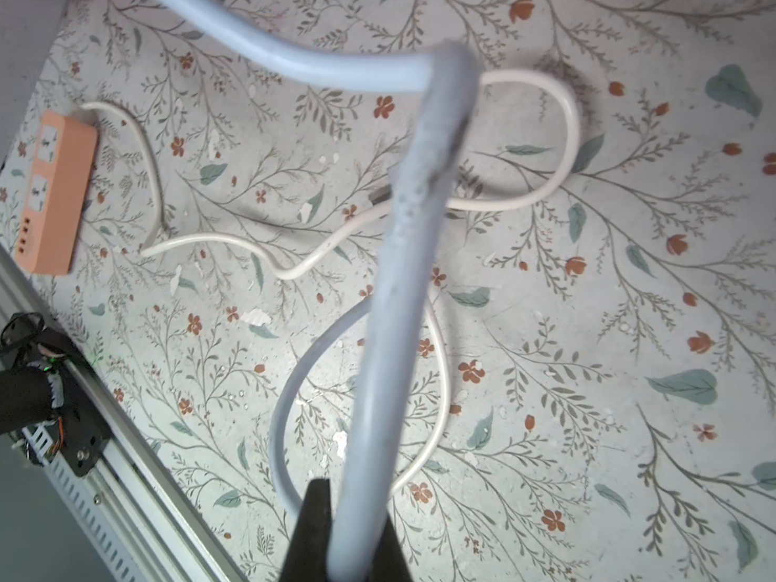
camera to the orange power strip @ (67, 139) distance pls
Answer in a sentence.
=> The orange power strip @ (67, 139) has a depth from the camera of 35.9 cm.
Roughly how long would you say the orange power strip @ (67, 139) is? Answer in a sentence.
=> The estimated length of the orange power strip @ (67, 139) is 15.7 cm.
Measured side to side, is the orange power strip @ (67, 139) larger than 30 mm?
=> Yes
